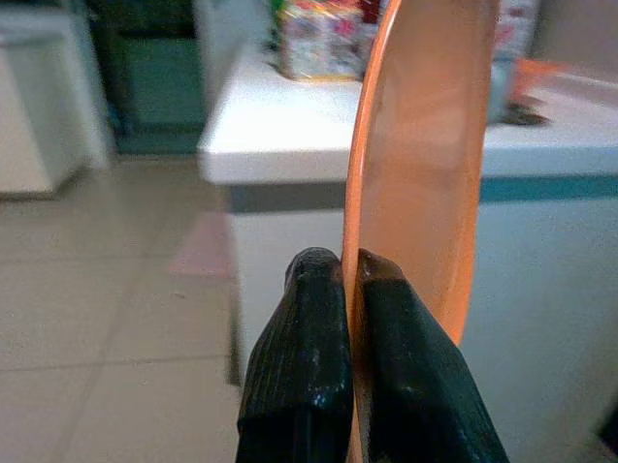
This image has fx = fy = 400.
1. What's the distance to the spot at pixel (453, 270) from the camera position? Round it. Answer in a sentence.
In camera coordinates, the spot at pixel (453, 270) has a depth of 21 cm.
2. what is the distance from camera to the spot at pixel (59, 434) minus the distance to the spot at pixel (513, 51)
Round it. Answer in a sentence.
From the camera, the spot at pixel (59, 434) is more distant than the spot at pixel (513, 51) by 20 cm.
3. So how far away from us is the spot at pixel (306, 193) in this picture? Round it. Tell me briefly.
The spot at pixel (306, 193) sits 39 cm from the camera.
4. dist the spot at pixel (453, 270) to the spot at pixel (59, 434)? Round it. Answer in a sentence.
A string stretched from the spot at pixel (453, 270) to the spot at pixel (59, 434) would measure 102 cm.
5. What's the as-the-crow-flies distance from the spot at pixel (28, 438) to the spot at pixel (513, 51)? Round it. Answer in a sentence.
The distance from the spot at pixel (28, 438) to the spot at pixel (513, 51) is 125 cm.
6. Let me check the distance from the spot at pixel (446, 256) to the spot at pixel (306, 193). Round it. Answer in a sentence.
The distance of the spot at pixel (446, 256) from the spot at pixel (306, 193) is about 21 cm.
